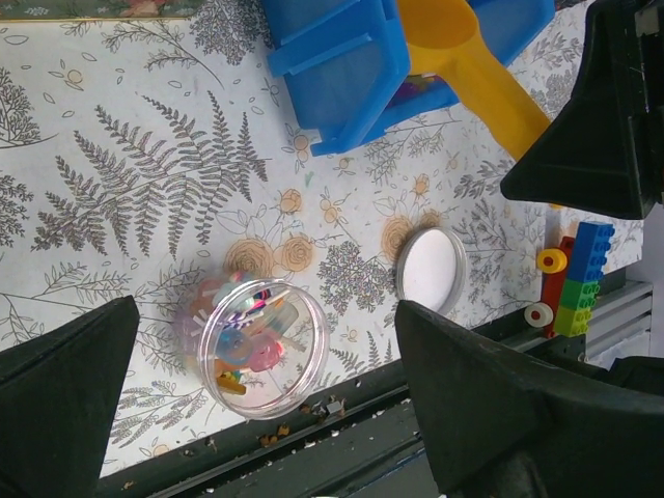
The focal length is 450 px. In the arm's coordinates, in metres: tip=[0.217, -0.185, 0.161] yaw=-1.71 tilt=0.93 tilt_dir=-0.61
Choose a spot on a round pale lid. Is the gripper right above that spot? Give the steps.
Round pale lid: pixel (433, 261)
Going straight down, the gripper lands at: (139, 268)
Offset right in the picture ≈ 0.268 m
Offset up in the picture ≈ -0.009 m
Picture right, in the arm's axes = (cos(yaw), sin(yaw)) = (cos(-1.71), sin(-1.71)) = (-0.139, -0.990)
Picture up, in the arm's axes = (-sin(yaw), cos(yaw)) = (0.990, -0.139)
Move = offset right × picture right + offset up × picture up = 0.268 × (-0.139, -0.990) + (-0.009) × (0.990, -0.139) = (-0.046, -0.264) m
Goal = tip + move = (0.217, -0.185) + (-0.046, -0.264) = (0.171, -0.449) m
Distance to move = √((-0.046)² + (-0.264)²) = 0.268 m
Lined up (within 0.02 m)? 0.268 ≥ 0.02, so no
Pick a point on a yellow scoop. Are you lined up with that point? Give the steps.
Yellow scoop: pixel (448, 51)
Going straight down, the gripper lands at: (139, 268)
Offset right in the picture ≈ 0.154 m
Offset up in the picture ≈ 0.128 m
Picture right, in the arm's axes = (cos(yaw), sin(yaw)) = (cos(-1.71), sin(-1.71)) = (-0.139, -0.990)
Picture up, in the arm's axes = (-sin(yaw), cos(yaw)) = (0.990, -0.139)
Move = offset right × picture right + offset up × picture up = 0.154 × (-0.139, -0.990) + 0.128 × (0.990, -0.139) = (0.105, -0.170) m
Goal = tip + move = (0.217, -0.185) + (0.105, -0.170) = (0.322, -0.355) m
Distance to move = √(0.105² + (-0.170)²) = 0.200 m
Lined up (within 0.02 m)? 0.200 ≥ 0.02, so no
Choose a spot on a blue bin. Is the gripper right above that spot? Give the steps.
Blue bin: pixel (341, 59)
Going straight down, the gripper lands at: (139, 268)
Offset right in the picture ≈ 0.096 m
Offset up in the picture ≈ 0.121 m
Picture right, in the arm's axes = (cos(yaw), sin(yaw)) = (cos(-1.71), sin(-1.71)) = (-0.139, -0.990)
Picture up, in the arm's axes = (-sin(yaw), cos(yaw)) = (0.990, -0.139)
Move = offset right × picture right + offset up × picture up = 0.096 × (-0.139, -0.990) + 0.121 × (0.990, -0.139) = (0.106, -0.112) m
Goal = tip + move = (0.217, -0.185) + (0.106, -0.112) = (0.323, -0.297) m
Distance to move = √(0.106² + (-0.112)²) = 0.154 m
Lined up (within 0.02 m)? 0.154 ≥ 0.02, so no
